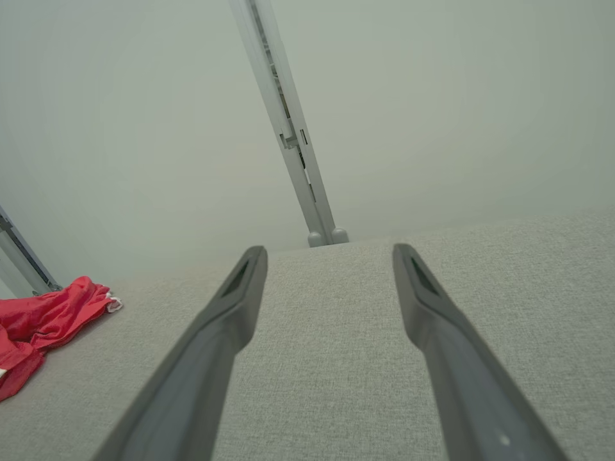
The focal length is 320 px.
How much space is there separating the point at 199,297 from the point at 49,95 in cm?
80.3

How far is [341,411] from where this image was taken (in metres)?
0.238

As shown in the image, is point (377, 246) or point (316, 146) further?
point (316, 146)

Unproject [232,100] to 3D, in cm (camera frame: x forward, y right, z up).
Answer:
(74.3, -17.4, 30.6)

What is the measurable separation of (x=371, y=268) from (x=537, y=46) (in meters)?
0.555

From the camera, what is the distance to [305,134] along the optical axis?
741 millimetres

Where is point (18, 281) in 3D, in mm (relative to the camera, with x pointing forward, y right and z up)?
(910, -833, -147)

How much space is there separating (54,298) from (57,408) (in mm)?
206

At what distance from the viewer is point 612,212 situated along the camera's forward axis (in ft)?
1.182

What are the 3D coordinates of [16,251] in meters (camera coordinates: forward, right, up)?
(1.073, -0.989, -0.073)

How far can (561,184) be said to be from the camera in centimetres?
66.4

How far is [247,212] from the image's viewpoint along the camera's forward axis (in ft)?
2.873

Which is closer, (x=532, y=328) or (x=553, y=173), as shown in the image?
(x=532, y=328)

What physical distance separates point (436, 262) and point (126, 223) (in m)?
0.941

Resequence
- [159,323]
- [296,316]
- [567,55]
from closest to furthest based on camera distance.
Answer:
[296,316] → [159,323] → [567,55]

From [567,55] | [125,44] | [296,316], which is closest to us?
[296,316]

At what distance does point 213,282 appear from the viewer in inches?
19.27

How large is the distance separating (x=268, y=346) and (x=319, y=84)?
57.0 centimetres

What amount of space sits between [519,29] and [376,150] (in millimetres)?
343

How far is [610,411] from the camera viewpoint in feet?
0.598

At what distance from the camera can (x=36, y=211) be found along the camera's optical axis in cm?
104.3

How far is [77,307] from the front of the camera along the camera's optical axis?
0.496m

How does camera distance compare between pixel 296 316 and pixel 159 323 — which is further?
pixel 159 323
